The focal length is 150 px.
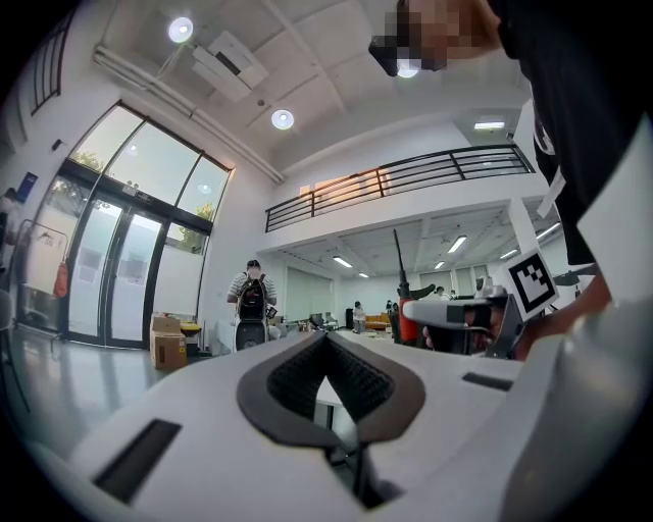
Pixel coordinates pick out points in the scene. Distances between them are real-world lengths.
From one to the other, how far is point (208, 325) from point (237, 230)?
7.477 feet

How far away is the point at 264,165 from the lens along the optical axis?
397.6 cm

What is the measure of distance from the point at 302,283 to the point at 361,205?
3841 mm

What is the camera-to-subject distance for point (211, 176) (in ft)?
10.14

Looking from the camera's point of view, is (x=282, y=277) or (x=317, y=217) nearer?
(x=317, y=217)

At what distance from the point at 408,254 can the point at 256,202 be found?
5048mm

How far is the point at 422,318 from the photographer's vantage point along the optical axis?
156 mm

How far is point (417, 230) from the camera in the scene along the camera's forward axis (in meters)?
3.22

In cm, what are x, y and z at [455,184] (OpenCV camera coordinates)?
(214.1, -121.7, 192.0)

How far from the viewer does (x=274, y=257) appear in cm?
448.9

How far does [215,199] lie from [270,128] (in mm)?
2752

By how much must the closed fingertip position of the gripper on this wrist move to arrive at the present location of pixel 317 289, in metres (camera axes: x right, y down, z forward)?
(-0.315, 1.285, 6.381)

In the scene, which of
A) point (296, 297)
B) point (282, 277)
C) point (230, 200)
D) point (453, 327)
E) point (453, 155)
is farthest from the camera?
point (296, 297)

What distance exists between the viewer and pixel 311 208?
3.49 meters

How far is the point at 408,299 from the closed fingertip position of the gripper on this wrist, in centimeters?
13.4

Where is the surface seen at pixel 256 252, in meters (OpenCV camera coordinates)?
(-1.832, -0.152, 3.910)

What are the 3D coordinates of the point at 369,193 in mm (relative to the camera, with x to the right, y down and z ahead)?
(896, -1297, 2863)

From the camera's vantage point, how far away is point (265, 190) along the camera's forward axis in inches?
171.75

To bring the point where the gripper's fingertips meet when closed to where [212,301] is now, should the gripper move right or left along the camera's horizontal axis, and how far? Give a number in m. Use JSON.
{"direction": "left", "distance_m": 2.391}

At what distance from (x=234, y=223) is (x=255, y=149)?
2.54 metres

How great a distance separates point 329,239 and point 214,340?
10.533ft

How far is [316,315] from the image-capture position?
6.31 meters

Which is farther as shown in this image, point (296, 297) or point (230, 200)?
point (296, 297)

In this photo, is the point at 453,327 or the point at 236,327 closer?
the point at 453,327

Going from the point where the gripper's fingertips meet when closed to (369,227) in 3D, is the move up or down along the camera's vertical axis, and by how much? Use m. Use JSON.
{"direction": "up", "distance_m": 0.608}

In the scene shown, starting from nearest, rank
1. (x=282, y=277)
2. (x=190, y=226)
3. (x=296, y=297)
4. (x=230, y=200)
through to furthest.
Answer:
1. (x=190, y=226)
2. (x=230, y=200)
3. (x=282, y=277)
4. (x=296, y=297)

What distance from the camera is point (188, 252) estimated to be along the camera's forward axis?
261.3cm
